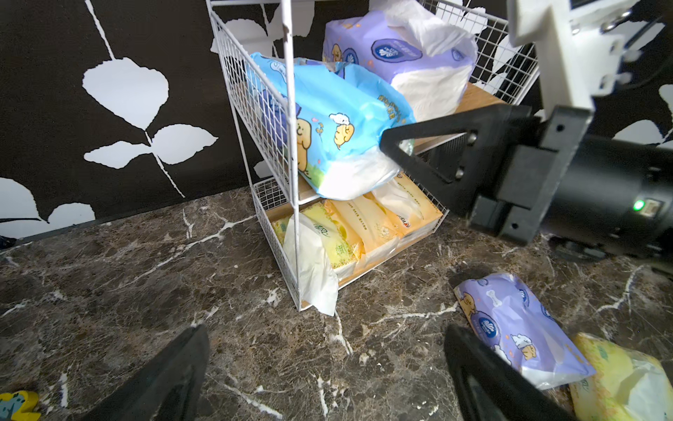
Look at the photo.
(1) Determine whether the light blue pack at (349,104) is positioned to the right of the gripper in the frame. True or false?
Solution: True
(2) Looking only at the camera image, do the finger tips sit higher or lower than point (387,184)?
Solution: Lower
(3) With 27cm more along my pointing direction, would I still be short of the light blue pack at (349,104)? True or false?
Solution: False
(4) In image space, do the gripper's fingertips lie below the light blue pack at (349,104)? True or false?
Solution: True
